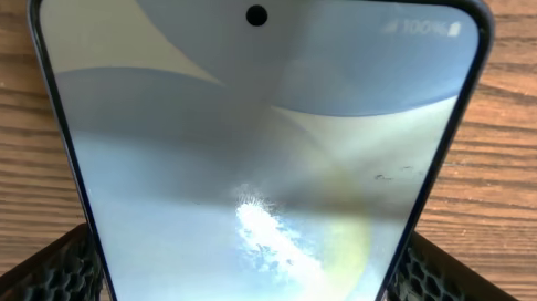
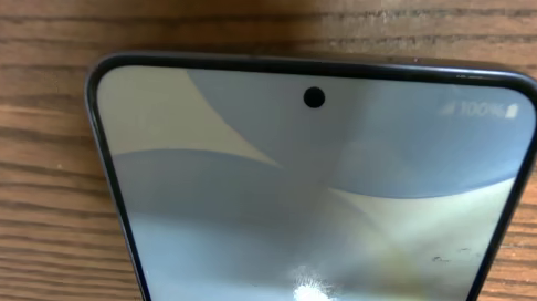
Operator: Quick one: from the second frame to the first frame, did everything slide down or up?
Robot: up
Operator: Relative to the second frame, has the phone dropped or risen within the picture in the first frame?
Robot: risen
